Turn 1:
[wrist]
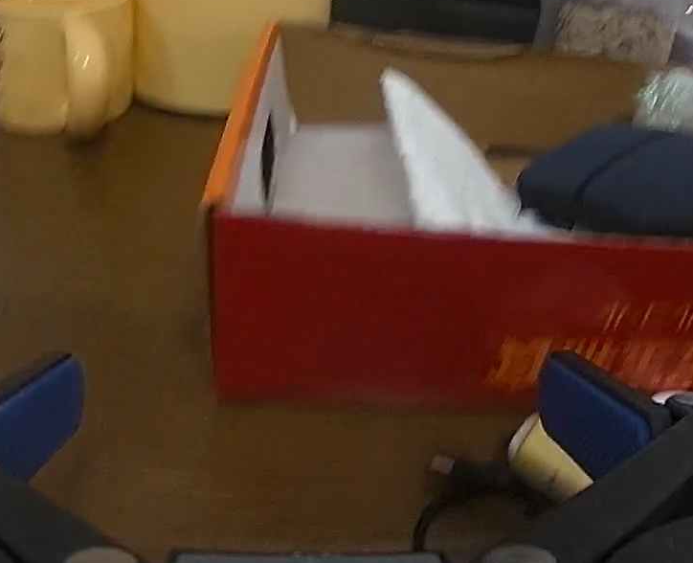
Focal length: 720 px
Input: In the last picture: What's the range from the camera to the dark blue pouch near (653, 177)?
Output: Around 25.6 centimeters
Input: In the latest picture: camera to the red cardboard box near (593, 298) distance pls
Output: Around 20.3 centimeters
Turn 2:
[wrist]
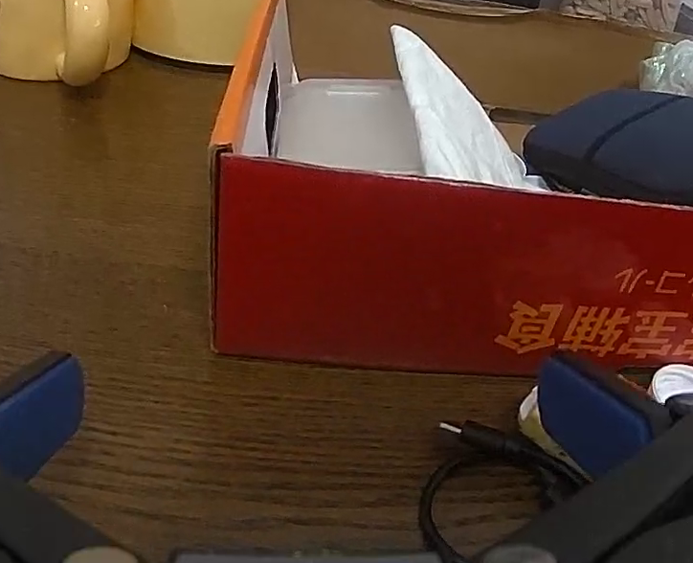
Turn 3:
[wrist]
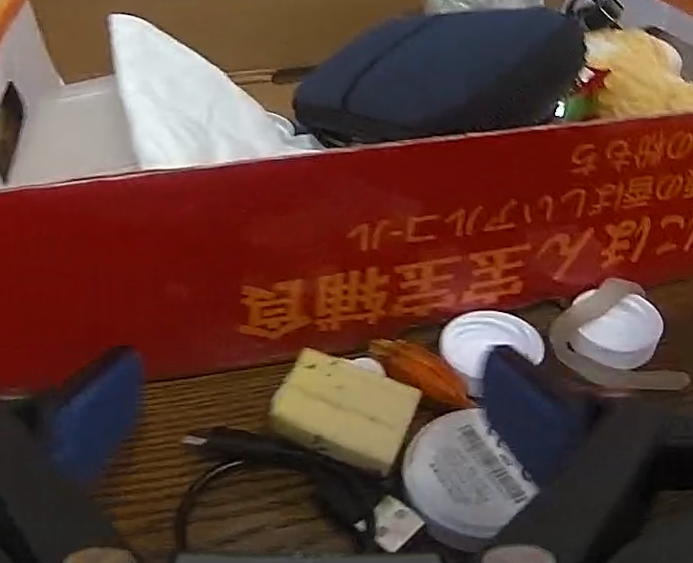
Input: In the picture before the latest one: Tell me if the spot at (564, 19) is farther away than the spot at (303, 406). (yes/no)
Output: Yes
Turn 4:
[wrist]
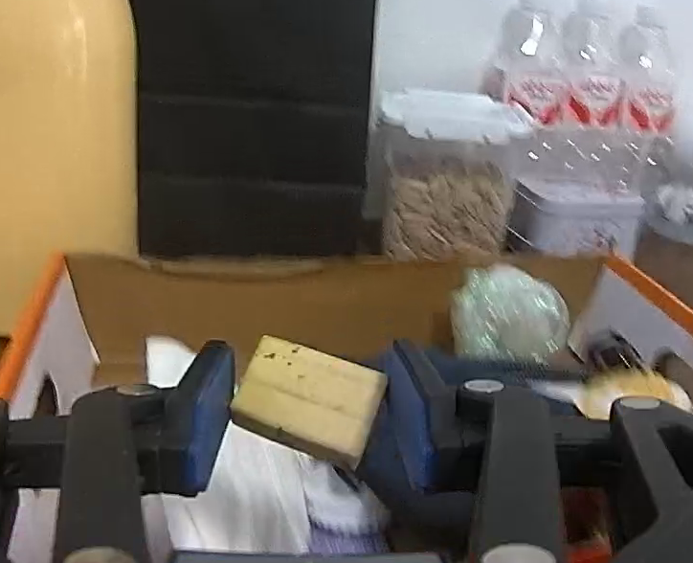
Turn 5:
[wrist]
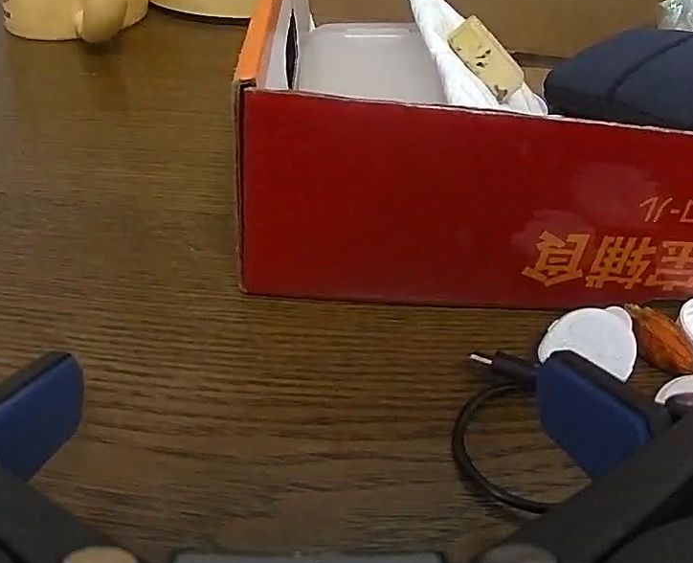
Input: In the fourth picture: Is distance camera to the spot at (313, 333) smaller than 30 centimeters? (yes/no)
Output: No
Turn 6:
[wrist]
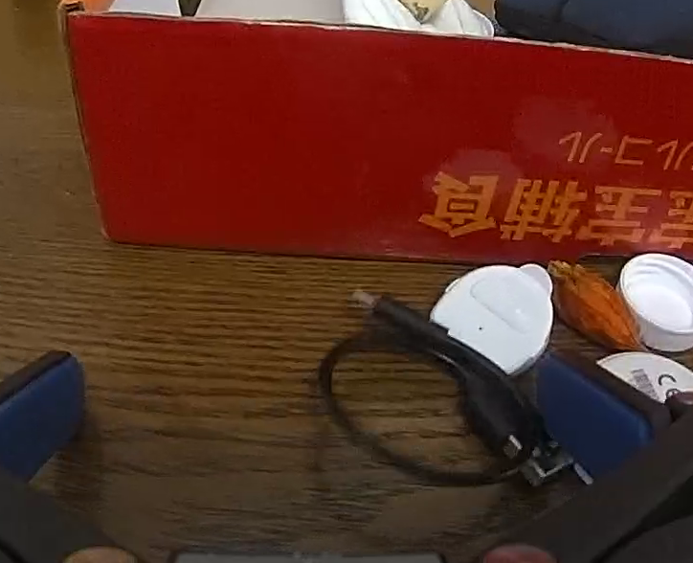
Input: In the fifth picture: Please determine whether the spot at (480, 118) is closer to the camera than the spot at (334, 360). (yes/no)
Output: Yes
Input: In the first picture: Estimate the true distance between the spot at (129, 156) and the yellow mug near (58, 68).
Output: Around 6.6 centimeters
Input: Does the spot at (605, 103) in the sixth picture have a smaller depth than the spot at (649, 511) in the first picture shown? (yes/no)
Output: No
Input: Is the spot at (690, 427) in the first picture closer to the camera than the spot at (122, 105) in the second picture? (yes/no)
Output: Yes
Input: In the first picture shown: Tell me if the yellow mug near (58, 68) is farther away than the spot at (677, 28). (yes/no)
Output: No
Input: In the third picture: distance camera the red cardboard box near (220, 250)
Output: Around 17.5 centimeters
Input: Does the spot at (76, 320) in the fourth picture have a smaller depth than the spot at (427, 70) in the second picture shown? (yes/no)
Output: No
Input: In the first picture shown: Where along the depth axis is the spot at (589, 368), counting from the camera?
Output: Around 12.8 centimeters
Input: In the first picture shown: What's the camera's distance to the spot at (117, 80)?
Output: Around 40.6 centimeters
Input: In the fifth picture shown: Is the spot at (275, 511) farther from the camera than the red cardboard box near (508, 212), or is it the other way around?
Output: The red cardboard box near (508, 212)
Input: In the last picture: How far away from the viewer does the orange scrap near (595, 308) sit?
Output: Around 17.4 centimeters
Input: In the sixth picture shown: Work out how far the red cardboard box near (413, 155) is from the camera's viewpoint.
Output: Around 16.6 centimeters
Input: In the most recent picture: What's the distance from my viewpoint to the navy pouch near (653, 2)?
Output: Around 19.0 centimeters
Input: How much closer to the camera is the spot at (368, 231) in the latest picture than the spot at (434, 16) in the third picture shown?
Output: 7.8 centimeters
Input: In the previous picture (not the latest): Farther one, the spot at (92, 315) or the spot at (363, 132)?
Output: The spot at (92, 315)
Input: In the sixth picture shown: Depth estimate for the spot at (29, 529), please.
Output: Around 6.6 centimeters
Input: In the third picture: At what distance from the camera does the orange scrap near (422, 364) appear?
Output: Around 19.5 centimeters
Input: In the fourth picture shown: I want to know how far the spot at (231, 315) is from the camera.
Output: Around 39.1 centimeters
